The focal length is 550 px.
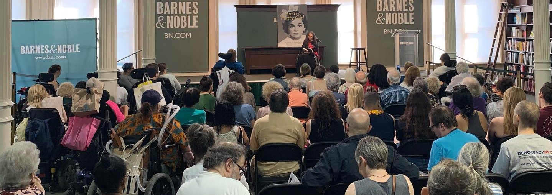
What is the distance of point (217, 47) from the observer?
50.1 feet

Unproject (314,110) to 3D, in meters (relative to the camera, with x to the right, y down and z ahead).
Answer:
(0.33, 0.12, 4.75)

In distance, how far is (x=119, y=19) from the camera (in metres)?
15.1

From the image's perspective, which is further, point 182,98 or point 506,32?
point 506,32

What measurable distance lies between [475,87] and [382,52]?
9.27 m

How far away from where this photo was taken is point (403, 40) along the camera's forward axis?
14.0 meters

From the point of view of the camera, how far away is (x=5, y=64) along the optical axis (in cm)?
460

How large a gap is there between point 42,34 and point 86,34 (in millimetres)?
751

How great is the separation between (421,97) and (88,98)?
117 inches

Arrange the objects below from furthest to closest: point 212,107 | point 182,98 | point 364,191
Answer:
point 212,107 > point 182,98 > point 364,191

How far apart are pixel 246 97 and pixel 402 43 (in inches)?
330

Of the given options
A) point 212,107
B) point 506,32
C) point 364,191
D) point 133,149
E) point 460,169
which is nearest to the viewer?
point 460,169

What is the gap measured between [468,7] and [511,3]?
2051mm

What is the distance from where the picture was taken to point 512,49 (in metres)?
13.9

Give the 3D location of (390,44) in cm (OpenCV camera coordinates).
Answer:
(314, -144, 1499)

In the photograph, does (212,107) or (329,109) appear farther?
(212,107)

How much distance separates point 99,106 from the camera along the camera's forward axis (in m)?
5.07

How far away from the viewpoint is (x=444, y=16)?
15.8 meters

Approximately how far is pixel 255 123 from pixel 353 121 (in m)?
1.22

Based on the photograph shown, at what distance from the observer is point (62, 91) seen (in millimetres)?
6188

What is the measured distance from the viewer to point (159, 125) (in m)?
4.27

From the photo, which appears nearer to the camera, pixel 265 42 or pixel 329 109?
pixel 329 109

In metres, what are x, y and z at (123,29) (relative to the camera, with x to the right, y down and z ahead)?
(-4.23, -1.87, 15.16)
